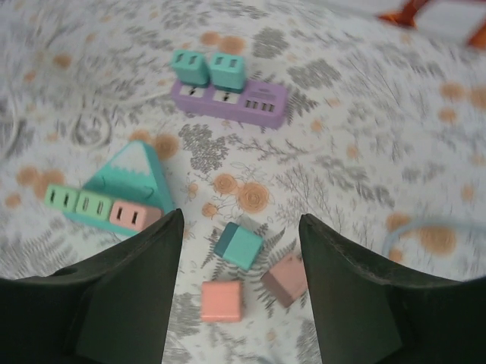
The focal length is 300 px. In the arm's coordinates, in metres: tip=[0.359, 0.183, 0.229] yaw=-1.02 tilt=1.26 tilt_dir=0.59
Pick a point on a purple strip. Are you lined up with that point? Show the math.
Purple strip: at (238, 105)
Where the gripper would land, going straight down: (266, 266)
Offset right in the picture ≈ -0.030 m
Offset up in the picture ≈ 0.203 m
Picture right, in the arm's axes = (cos(yaw), sin(yaw)) = (cos(-1.02), sin(-1.02)) = (0.523, -0.852)
Picture up, in the arm's axes = (-sin(yaw), cos(yaw)) = (0.852, 0.523)
Move = offset right × picture right + offset up × picture up = -0.030 × (0.523, -0.852) + 0.203 × (0.852, 0.523) = (0.157, 0.132) m
Goal = tip + move = (0.359, 0.183) + (0.157, 0.132) = (0.516, 0.315) m
Distance to move = √(0.157² + 0.132²) = 0.205 m
Lined up (within 0.02 m)? 0.205 ≥ 0.02, so no
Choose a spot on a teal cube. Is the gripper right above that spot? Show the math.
Teal cube: at (239, 246)
Where the gripper would land, going straight down: (266, 266)
Offset right in the picture ≈ -0.029 m
Offset up in the picture ≈ 0.020 m
Picture right, in the arm's axes = (cos(yaw), sin(yaw)) = (cos(-1.02), sin(-1.02)) = (0.523, -0.852)
Picture up, in the arm's axes = (-sin(yaw), cos(yaw)) = (0.852, 0.523)
Move = offset right × picture right + offset up × picture up = -0.029 × (0.523, -0.852) + 0.020 × (0.852, 0.523) = (0.002, 0.035) m
Goal = tip + move = (0.359, 0.183) + (0.002, 0.035) = (0.361, 0.218) m
Distance to move = √(0.002² + 0.035²) = 0.035 m
Lined up (within 0.02 m)? 0.035 ≥ 0.02, so no
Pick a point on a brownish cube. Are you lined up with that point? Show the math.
Brownish cube: at (286, 280)
Where the gripper would land, going straight down: (266, 266)
Offset right in the picture ≈ 0.021 m
Offset up in the picture ≈ -0.017 m
Picture right, in the arm's axes = (cos(yaw), sin(yaw)) = (cos(-1.02), sin(-1.02)) = (0.523, -0.852)
Picture up, in the arm's axes = (-sin(yaw), cos(yaw)) = (0.852, 0.523)
Move = offset right × picture right + offset up × picture up = 0.021 × (0.523, -0.852) + (-0.017) × (0.852, 0.523) = (-0.004, -0.027) m
Goal = tip + move = (0.359, 0.183) + (-0.004, -0.027) = (0.355, 0.156) m
Distance to move = √((-0.004)² + (-0.027)²) = 0.027 m
Lined up (within 0.02 m)? 0.027 ≥ 0.02, so no
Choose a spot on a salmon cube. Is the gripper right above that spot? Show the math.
Salmon cube: at (222, 301)
Where the gripper would land, going straight down: (266, 266)
Offset right in the picture ≈ -0.047 m
Offset up in the picture ≈ -0.038 m
Picture right, in the arm's axes = (cos(yaw), sin(yaw)) = (cos(-1.02), sin(-1.02)) = (0.523, -0.852)
Picture up, in the arm's axes = (-sin(yaw), cos(yaw)) = (0.852, 0.523)
Move = offset right × picture right + offset up × picture up = -0.047 × (0.523, -0.852) + (-0.038) × (0.852, 0.523) = (-0.057, 0.020) m
Goal = tip + move = (0.359, 0.183) + (-0.057, 0.020) = (0.302, 0.203) m
Distance to move = √((-0.057)² + 0.020²) = 0.060 m
Lined up (within 0.02 m)? 0.060 ≥ 0.02, so no
